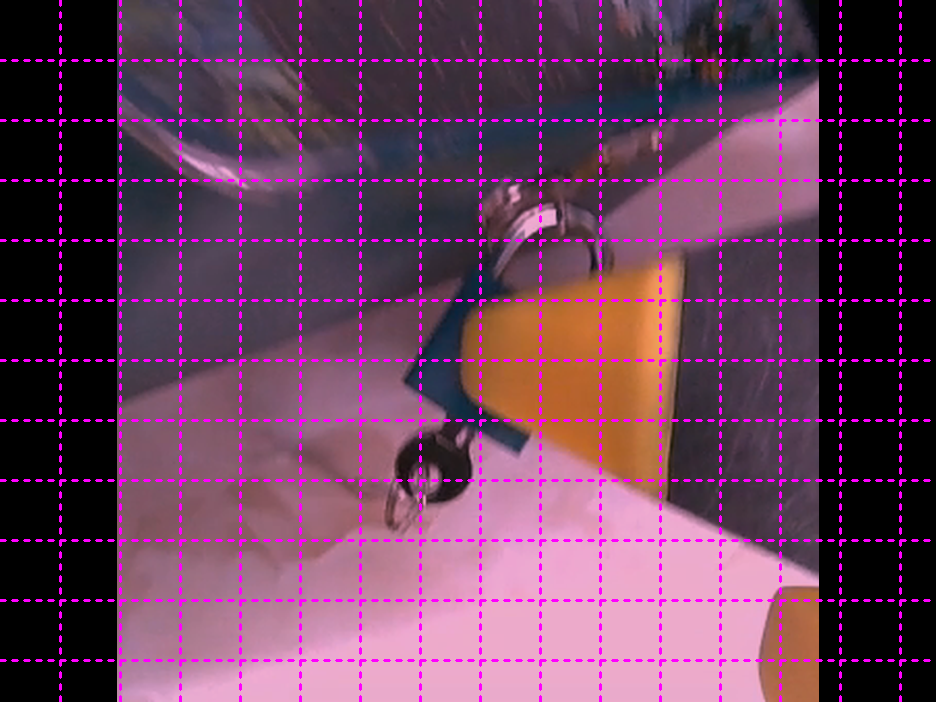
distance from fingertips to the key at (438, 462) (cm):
4.4
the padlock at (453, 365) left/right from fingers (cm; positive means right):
0.4
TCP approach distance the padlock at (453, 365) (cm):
5.1
